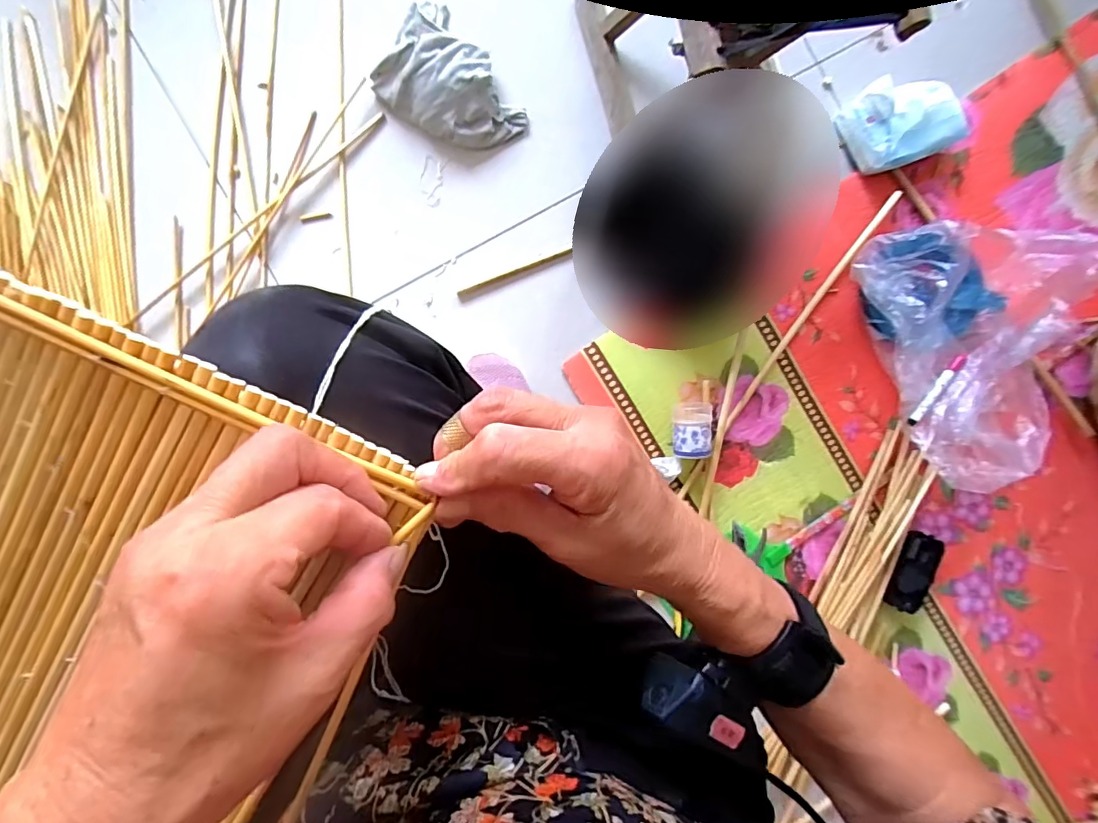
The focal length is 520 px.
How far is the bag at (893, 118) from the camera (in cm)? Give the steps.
Edge pixels: (843, 144), (960, 100)
Physical size ≈ 16.2 cm
Size in the image = √((960 - 843)² + (144 - 100)²) = 125 px
Distance from the camera = focal length · physical size / size in the image = 520 · 16.2 / 125 = 67.4 cm
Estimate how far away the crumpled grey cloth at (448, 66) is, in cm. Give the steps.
Edge pixels: (408, 8), (523, 133)
Physical size ≈ 21.4 cm
Size in the image = √((523 - 408)² + (133 - 8)²) = 170 px
Distance from the camera = focal length · physical size / size in the image = 520 · 21.4 / 170 = 65.5 cm
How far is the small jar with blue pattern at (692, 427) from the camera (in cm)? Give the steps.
Edge pixels: (692, 401), (692, 459)
Physical size ≈ 7.7 cm
Size in the image = 459 - 401 = 58 px
Distance from the camera = focal length · physical size / size in the image = 520 · 7.7 / 58 = 69.0 cm
